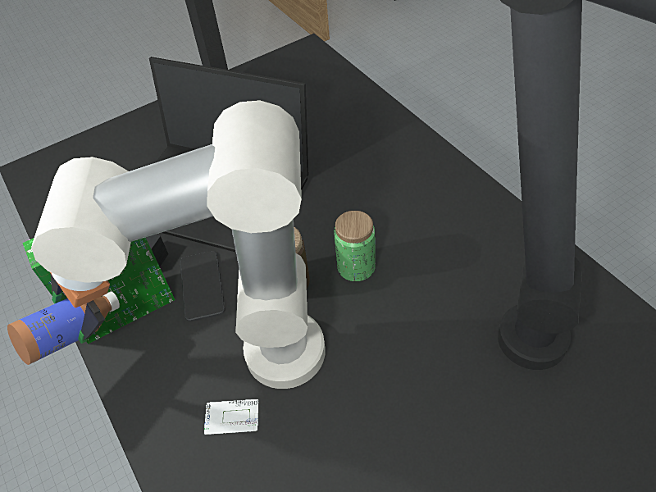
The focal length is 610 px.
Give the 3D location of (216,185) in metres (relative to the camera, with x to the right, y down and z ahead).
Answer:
(-0.120, -0.064, 0.651)

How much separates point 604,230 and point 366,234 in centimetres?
157.8

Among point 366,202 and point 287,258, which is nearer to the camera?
point 287,258

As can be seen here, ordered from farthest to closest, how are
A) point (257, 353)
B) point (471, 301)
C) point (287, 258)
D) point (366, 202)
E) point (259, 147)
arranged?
point (366, 202) > point (471, 301) > point (257, 353) > point (287, 258) > point (259, 147)

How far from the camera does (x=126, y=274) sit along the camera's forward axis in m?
1.026

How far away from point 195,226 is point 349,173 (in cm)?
34.7

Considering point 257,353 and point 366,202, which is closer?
point 257,353

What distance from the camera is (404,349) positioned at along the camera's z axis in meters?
1.039

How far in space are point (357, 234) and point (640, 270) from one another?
1.541 metres

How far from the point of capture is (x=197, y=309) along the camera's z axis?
43.72 inches

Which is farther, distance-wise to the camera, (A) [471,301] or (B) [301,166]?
(B) [301,166]

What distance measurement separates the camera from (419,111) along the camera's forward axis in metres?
2.787

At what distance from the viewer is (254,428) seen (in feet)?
3.177

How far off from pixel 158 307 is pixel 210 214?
475 mm

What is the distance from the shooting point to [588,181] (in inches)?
96.12

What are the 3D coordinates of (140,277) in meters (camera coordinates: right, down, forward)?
(-0.323, 0.054, 1.049)

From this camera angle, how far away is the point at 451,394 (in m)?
0.982

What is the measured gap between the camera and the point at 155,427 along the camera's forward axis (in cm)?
98.2

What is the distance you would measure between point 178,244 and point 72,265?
50.0 cm

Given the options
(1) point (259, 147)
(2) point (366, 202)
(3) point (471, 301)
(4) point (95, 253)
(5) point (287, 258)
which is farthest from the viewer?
(2) point (366, 202)

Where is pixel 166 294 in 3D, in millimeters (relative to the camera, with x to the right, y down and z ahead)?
(-296, 89, 1113)

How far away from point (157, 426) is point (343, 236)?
43.6 centimetres

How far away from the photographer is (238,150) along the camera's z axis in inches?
25.70
